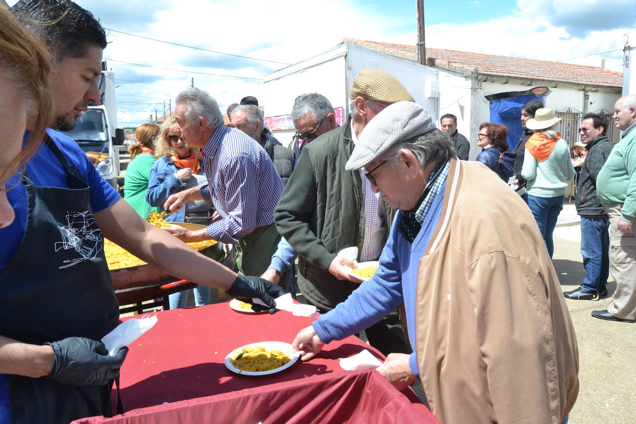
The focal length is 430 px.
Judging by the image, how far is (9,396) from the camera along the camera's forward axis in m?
1.14

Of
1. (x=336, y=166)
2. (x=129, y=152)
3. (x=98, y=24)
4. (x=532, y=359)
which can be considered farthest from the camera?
(x=129, y=152)

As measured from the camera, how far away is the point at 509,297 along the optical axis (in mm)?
1204

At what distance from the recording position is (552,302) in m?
1.33

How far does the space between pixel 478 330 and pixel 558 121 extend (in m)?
5.65

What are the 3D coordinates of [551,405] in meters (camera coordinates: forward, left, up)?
(1.27, -0.69, -0.57)

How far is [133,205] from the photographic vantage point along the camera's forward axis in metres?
4.68

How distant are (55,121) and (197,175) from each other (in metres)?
3.12

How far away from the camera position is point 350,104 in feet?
8.59

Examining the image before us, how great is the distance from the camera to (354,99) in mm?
2576

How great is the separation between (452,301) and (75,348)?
1.07 metres

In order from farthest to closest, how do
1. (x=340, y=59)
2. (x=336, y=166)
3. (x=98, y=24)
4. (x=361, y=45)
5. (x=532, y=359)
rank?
(x=361, y=45), (x=340, y=59), (x=336, y=166), (x=98, y=24), (x=532, y=359)

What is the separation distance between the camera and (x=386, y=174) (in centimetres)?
157

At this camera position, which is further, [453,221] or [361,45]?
[361,45]

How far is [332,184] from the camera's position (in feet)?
8.39

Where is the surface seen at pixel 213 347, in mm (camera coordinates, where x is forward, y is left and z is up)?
(1867, 453, -587)

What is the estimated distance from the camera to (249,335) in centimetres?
199

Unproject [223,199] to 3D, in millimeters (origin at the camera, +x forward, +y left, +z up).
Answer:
(3219, 705, 91)

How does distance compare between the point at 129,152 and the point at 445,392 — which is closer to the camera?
the point at 445,392

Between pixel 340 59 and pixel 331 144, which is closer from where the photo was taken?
pixel 331 144

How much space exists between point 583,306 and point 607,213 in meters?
1.21

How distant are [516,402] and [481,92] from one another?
13299mm

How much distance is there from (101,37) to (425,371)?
1.56 metres
